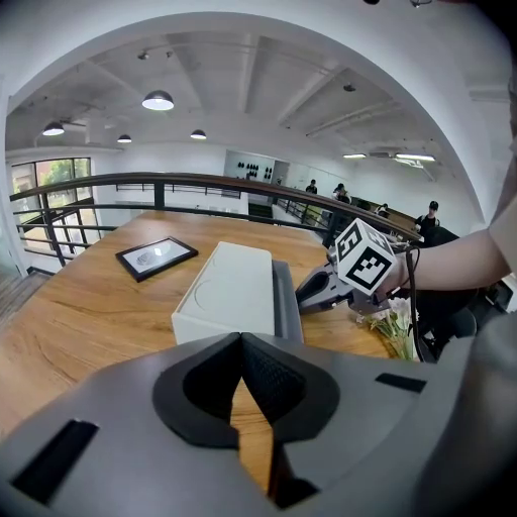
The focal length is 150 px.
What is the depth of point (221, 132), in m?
4.744
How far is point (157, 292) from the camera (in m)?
0.304
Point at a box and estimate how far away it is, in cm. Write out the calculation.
Position in the image: (224, 294)
Edges: (185, 293), (273, 289)
Apparent size = √((273 - 185)² + (293 - 289)²) = 88 px
Actual size ≈ 15.1 cm
Depth = focal length × actual size / apparent size = 150 × 15.1 / 88 = 25.7 cm
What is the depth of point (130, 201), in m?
5.554
